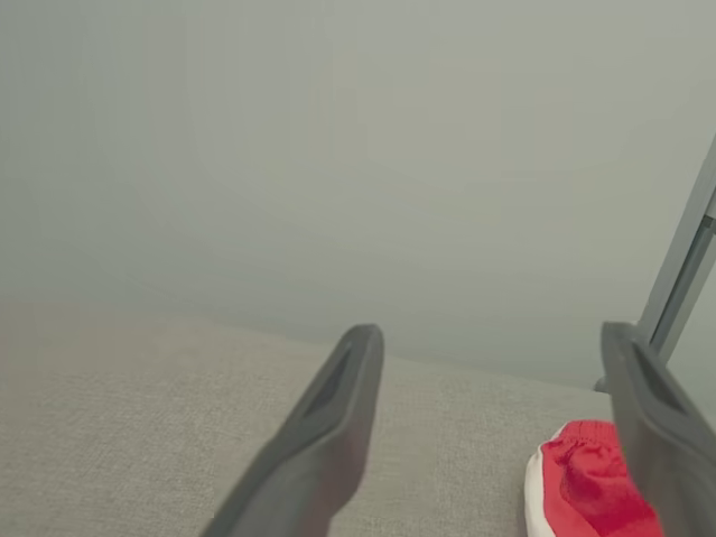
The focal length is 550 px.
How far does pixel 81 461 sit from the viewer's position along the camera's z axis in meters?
0.296

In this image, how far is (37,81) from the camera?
0.665 meters

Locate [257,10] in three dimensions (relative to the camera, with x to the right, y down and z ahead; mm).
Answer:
(-97, -260, 606)

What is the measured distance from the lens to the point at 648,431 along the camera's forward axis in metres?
0.069

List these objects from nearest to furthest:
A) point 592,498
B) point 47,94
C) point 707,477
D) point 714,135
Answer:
1. point 707,477
2. point 592,498
3. point 714,135
4. point 47,94

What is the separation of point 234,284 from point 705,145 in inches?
23.21

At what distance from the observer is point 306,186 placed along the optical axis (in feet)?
2.186

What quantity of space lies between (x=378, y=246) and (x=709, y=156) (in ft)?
1.359

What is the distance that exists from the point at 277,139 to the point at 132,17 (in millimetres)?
176

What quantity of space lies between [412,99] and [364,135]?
6.7cm

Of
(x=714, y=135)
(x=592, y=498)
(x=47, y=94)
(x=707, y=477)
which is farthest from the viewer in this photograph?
(x=47, y=94)

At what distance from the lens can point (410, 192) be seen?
0.650 meters

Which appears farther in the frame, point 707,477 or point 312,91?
point 312,91

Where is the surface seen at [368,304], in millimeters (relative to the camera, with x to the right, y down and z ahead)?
(14, 46, 709)

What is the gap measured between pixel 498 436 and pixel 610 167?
0.402m

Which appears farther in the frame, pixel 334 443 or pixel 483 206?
pixel 483 206

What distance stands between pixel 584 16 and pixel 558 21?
0.093 feet

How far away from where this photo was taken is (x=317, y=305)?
71.8 cm

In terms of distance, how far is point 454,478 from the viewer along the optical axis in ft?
0.980

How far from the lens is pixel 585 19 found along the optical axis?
554mm

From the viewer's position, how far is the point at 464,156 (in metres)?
0.626

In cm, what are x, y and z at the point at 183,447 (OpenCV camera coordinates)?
(-8.8, 9.3, 30.8)

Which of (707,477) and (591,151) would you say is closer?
(707,477)
